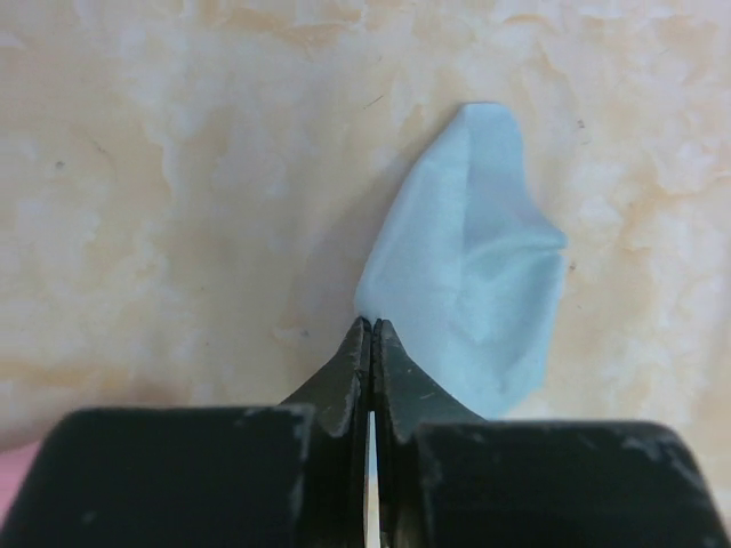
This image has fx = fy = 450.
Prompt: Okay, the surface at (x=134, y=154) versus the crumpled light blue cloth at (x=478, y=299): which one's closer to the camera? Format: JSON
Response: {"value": "surface at (x=134, y=154)"}

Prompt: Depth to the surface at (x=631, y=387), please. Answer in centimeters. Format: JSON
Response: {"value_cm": 19.8}

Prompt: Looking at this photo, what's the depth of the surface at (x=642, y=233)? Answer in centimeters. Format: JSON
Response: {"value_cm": 19.2}

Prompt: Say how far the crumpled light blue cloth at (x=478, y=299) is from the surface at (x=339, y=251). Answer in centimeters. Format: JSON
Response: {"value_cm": 5.9}

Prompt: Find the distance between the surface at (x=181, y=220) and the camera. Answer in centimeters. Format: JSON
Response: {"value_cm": 15.8}

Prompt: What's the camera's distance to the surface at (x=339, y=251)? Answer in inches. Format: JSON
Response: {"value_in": 6.7}

